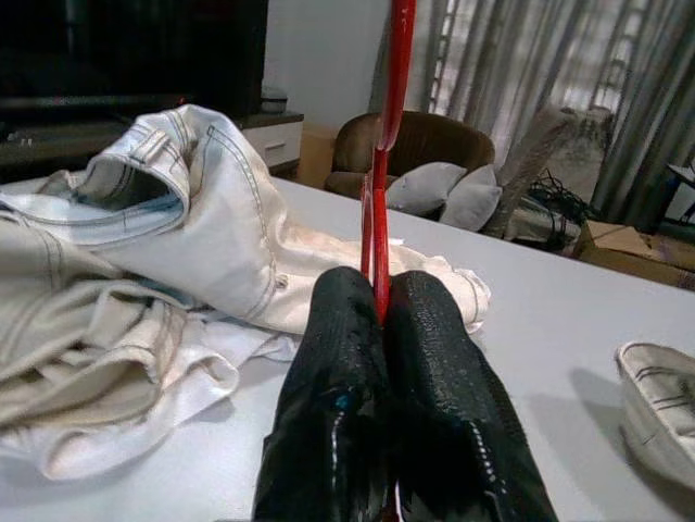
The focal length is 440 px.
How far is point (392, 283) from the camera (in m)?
0.092
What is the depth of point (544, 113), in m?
1.326
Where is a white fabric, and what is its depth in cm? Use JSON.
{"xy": [657, 374], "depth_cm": 33.8}
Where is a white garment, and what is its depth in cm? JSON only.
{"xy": [201, 377], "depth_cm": 28.6}
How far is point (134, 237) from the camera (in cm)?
31.0
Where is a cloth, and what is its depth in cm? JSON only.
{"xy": [179, 206], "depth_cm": 31.1}
